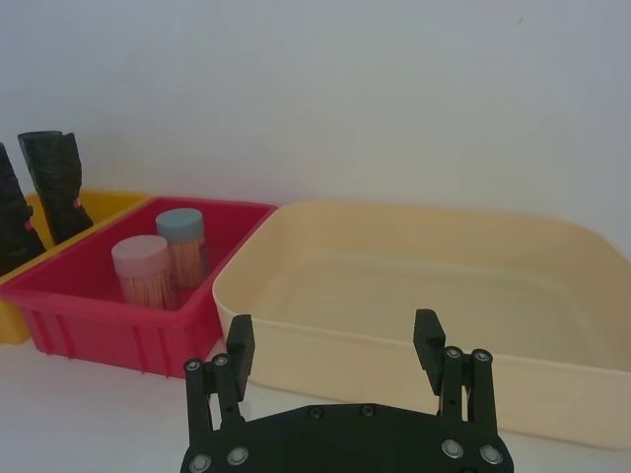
sensor-to-pixel 277,434 distance: 0.11 meters
measured depth of pixel 390,294: 0.44 meters
deeper object, pixel 283,254 vs pixel 274,328: pixel 283,254
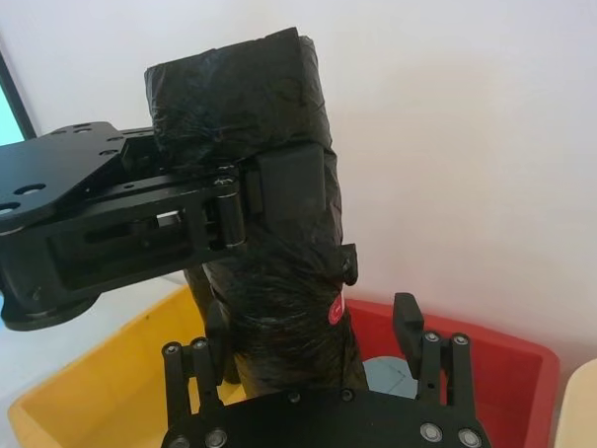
sensor-to-pixel 494,378 distance: 0.30 meters
measured depth of pixel 304,45: 0.11 meters
deeper object, pixel 231,300 vs pixel 498,41: pixel 498,41
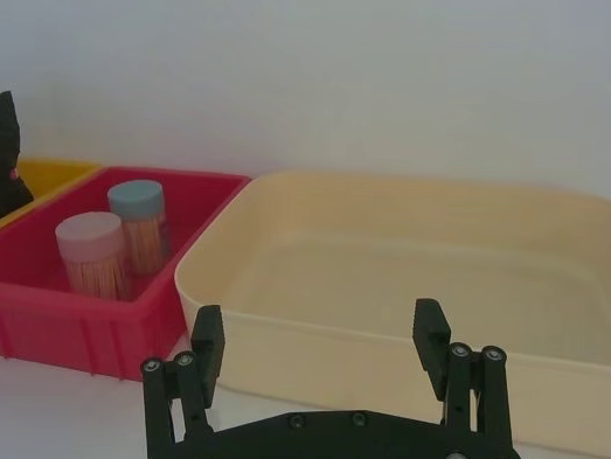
sensor-to-pixel 268,186 distance: 0.47 meters
measured depth of pixel 261,12: 0.44 meters
deeper object, pixel 28,383 vs pixel 332,14: pixel 332,14
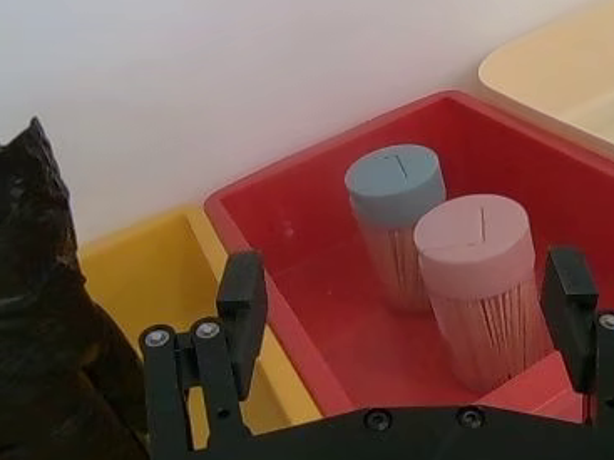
sensor-to-pixel 101,116 distance: 0.38 meters
measured depth of pixel 56,308: 0.27 meters
deeper object, pixel 455,231 vs pixel 116,143: pixel 116,143
